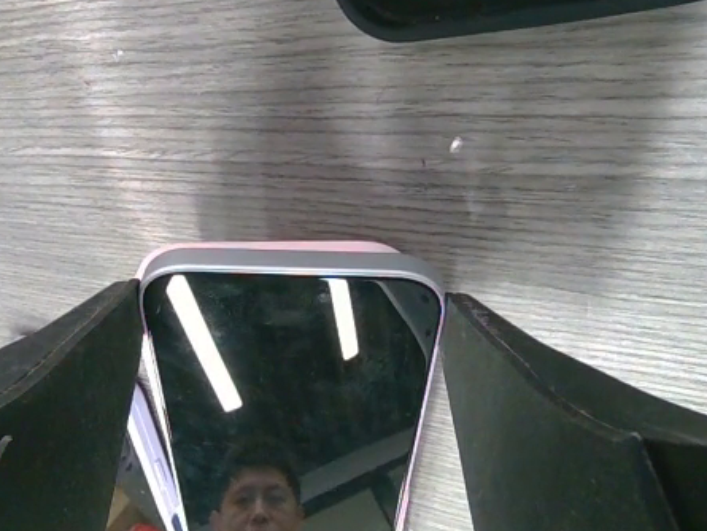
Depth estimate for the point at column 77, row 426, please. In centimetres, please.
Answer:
10.3
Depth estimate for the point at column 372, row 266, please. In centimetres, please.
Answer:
13.6
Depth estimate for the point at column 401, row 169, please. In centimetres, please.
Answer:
15.0
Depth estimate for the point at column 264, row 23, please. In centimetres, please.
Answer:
14.0
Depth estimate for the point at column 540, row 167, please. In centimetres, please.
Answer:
13.7
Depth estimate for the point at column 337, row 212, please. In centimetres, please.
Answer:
16.5
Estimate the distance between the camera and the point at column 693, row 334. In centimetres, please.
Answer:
14.8
